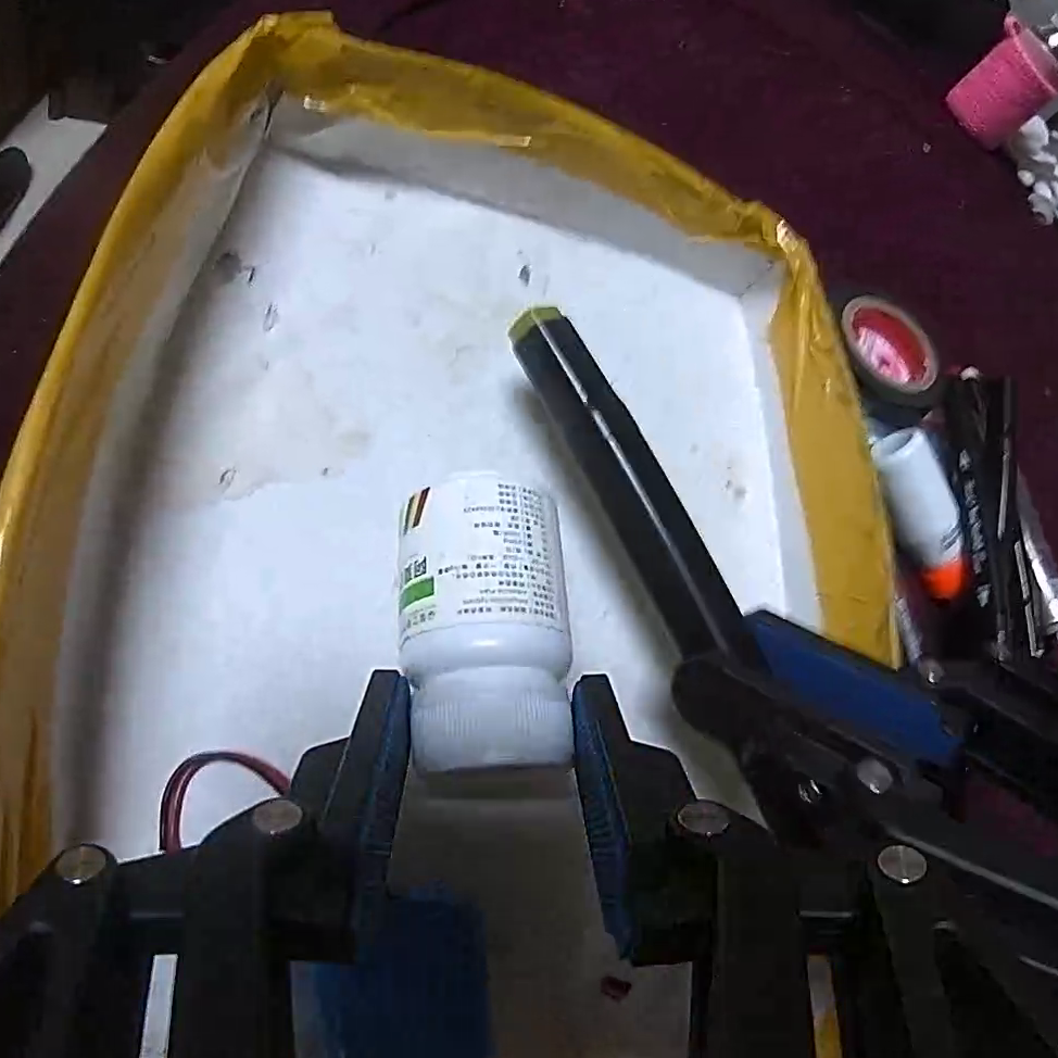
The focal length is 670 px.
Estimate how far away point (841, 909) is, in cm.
6.3
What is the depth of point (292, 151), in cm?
16.5
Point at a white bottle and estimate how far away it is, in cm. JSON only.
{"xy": [481, 575], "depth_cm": 12.6}
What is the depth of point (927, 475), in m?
0.196
